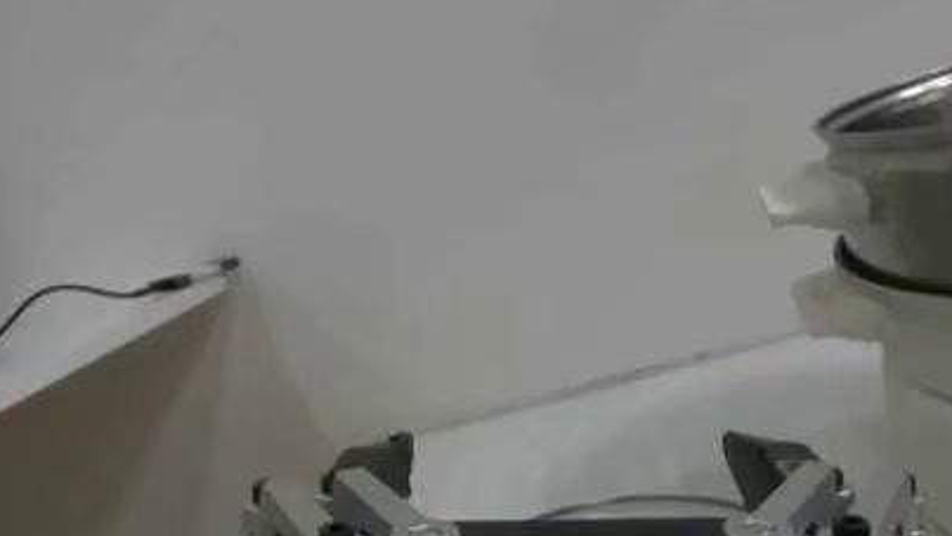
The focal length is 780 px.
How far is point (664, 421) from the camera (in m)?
0.637
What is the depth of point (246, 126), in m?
0.718
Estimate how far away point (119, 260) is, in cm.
75.2
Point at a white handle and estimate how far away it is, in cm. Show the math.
Pixel: (818, 199)
Edges: (761, 197), (865, 197)
Size in the image = 865 - 761 = 104 px
Real size ≈ 5.0 cm
Distance = focal length × real size / size in the image = 780 × 5.0 / 104 = 37.5 cm
